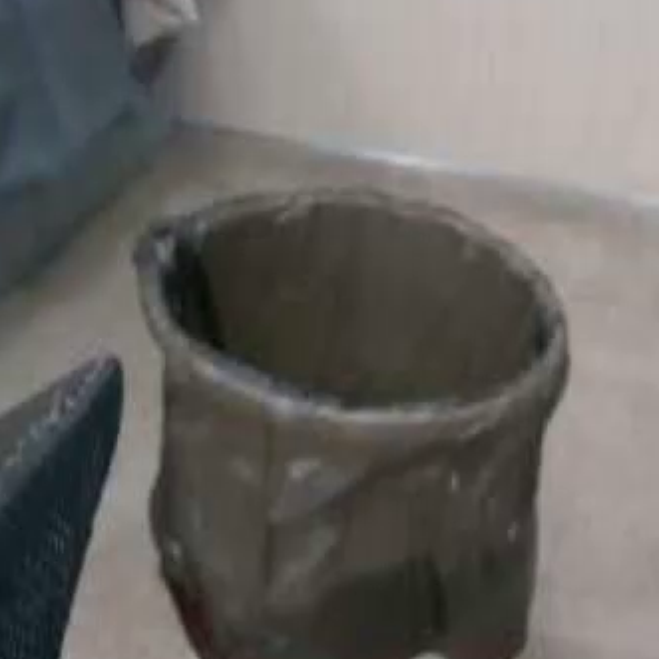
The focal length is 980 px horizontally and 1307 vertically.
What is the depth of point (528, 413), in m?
0.51
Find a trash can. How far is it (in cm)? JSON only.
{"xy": [349, 504], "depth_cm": 48.2}
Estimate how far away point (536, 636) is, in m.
0.76
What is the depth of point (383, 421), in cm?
46.4
